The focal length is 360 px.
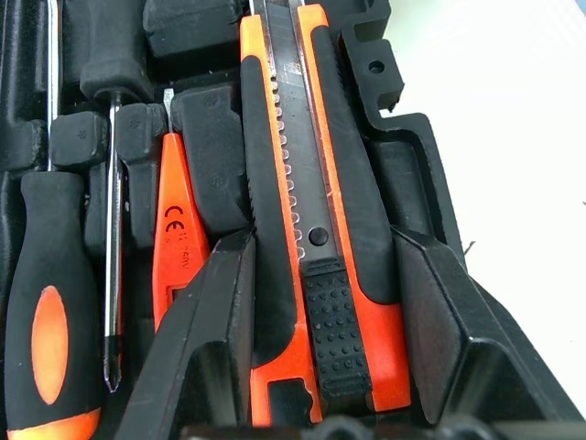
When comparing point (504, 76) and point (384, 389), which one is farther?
point (504, 76)

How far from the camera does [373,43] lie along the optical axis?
0.114 m

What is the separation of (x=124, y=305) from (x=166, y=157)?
0.048 meters

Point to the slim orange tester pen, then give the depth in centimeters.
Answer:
(179, 230), 10.7 centimeters

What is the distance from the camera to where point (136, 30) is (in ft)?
0.430

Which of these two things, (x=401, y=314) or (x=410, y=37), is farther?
(x=410, y=37)

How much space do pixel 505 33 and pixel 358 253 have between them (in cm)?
11.8

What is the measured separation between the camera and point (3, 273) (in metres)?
0.108

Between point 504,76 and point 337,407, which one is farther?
point 504,76

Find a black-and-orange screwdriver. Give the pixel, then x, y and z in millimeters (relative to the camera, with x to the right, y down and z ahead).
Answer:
(49, 321), at (-68, 28, 99)

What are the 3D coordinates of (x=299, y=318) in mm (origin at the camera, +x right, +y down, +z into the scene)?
(1, 25, 93)

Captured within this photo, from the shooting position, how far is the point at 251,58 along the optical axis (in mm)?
114

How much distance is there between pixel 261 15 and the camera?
0.398ft

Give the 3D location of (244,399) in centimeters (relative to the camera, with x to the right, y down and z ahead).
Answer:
(-1.1, 3.9, 7.8)

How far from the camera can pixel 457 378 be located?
2.53 inches

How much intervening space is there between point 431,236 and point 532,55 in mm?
100

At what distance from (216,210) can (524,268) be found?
0.329 ft

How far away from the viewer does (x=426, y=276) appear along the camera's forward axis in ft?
0.259

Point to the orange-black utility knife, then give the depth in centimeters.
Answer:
(311, 182), 10.2 centimeters

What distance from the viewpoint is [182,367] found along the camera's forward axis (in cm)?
5.8
